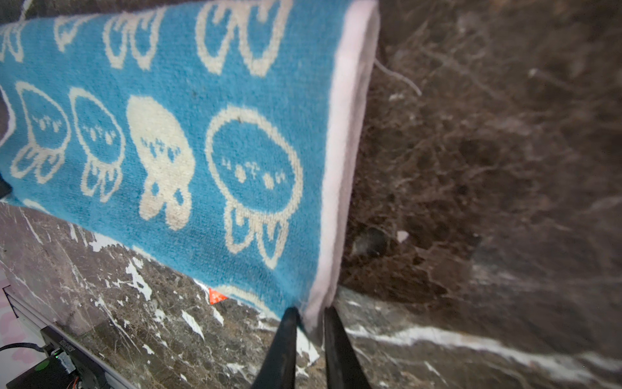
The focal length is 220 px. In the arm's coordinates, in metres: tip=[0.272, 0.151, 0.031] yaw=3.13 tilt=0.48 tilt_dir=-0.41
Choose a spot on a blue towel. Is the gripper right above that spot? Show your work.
Blue towel: pixel (201, 151)
Spot straight below the gripper: (307, 319)
Gap right in the image ≈ -0.051 m
Gap up in the image ≈ 0.065 m
Image right, in the arm's axes = (cos(yaw), sin(yaw)) = (cos(3.13), sin(3.13)) = (-1.000, 0.012)
Image up, in the arm's axes = (-sin(yaw), cos(yaw)) = (-0.012, -1.000)
Move = gap right × image right + gap up × image up = -0.051 × (-1.000, 0.012) + 0.065 × (-0.012, -1.000) = (0.050, -0.066) m
Target = tip + move = (0.272, 0.151) + (0.050, -0.066) = (0.322, 0.085) m
Distance to move = √(0.050² + (-0.066)²) = 0.083 m
Lined up (within 0.02 m)? 0.083 ≥ 0.02, so no
